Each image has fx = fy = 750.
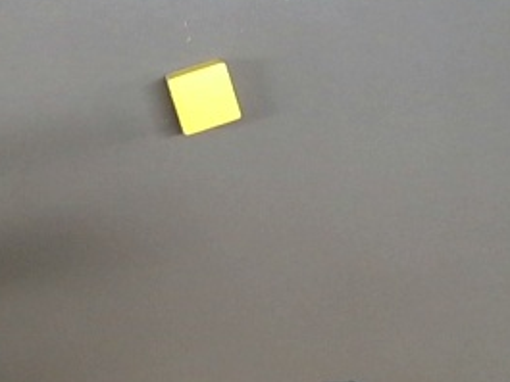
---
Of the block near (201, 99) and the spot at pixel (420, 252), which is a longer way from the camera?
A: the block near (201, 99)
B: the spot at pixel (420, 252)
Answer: B
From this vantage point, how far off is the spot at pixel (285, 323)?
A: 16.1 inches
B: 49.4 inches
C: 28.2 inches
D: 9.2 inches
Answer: C
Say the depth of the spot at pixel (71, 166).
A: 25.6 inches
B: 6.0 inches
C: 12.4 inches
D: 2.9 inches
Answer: A
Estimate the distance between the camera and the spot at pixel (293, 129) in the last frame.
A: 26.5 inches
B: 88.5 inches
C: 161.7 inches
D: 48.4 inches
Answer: A
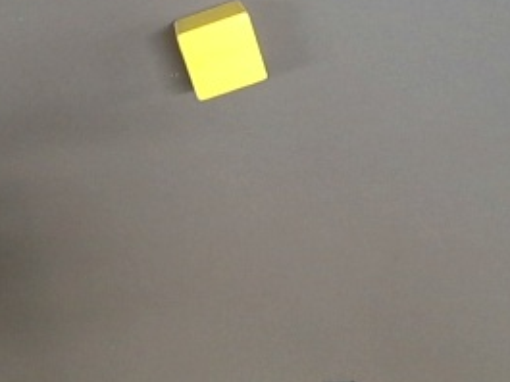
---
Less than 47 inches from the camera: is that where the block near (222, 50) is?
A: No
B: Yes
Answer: B
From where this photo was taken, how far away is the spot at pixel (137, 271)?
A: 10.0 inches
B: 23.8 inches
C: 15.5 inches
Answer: B
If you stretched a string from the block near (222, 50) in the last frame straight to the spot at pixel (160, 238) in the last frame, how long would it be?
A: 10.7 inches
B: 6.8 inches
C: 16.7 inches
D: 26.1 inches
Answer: B
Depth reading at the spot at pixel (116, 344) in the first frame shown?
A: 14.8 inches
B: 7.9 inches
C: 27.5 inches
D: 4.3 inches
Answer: C
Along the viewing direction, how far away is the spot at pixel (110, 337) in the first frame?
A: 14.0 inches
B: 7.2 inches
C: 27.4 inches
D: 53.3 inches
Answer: C
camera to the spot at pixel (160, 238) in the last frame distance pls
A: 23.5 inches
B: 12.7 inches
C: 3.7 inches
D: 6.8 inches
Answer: A
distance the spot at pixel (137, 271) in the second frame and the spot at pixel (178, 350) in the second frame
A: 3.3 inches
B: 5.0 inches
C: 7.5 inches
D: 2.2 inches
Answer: A
